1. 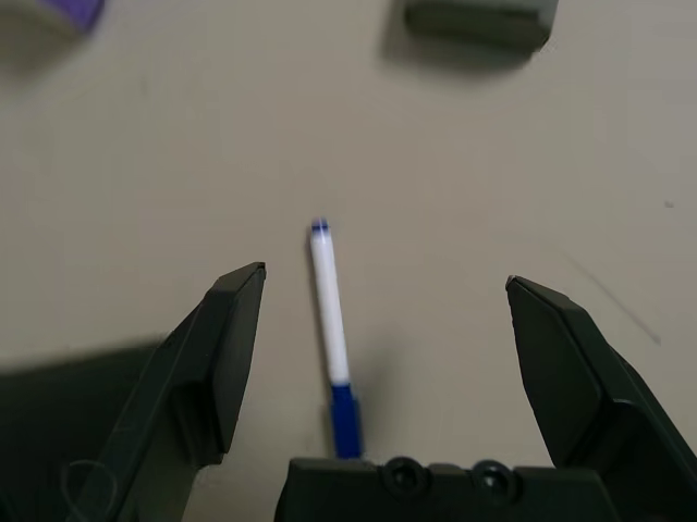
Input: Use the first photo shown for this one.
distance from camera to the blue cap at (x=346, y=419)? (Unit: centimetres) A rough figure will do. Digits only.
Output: 19
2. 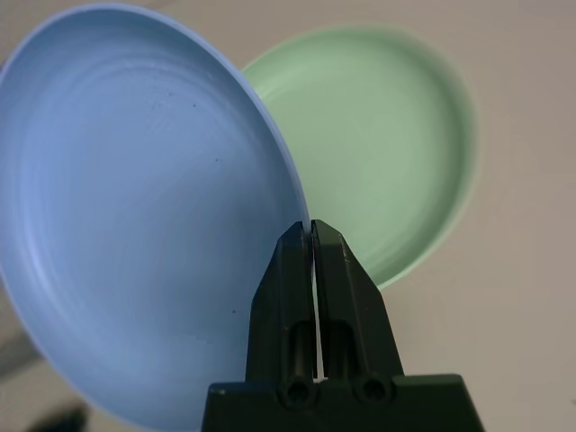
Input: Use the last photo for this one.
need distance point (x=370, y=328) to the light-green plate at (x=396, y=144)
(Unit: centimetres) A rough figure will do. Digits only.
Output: 17
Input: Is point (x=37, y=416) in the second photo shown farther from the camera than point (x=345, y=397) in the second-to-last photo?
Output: Yes.
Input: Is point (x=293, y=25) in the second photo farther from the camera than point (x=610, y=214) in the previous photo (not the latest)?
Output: Yes.
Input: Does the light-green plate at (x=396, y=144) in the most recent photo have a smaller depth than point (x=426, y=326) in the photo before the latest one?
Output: No.
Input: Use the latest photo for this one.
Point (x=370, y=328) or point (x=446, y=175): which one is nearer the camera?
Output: point (x=370, y=328)
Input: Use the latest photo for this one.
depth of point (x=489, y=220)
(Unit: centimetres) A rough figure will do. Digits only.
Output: 20
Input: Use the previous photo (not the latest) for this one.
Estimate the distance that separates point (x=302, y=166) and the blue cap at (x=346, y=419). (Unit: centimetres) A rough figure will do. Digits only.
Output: 12
